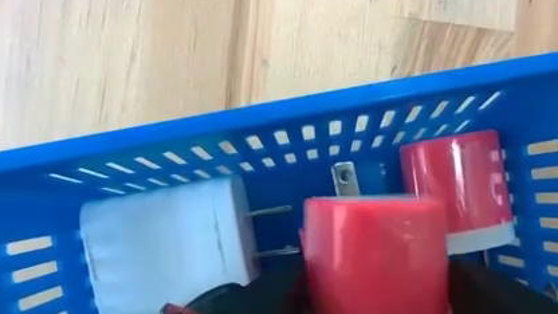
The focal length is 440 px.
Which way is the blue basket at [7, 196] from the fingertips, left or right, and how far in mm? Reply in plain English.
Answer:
Taken left-right from the claw, the blue basket is located 88 mm left.
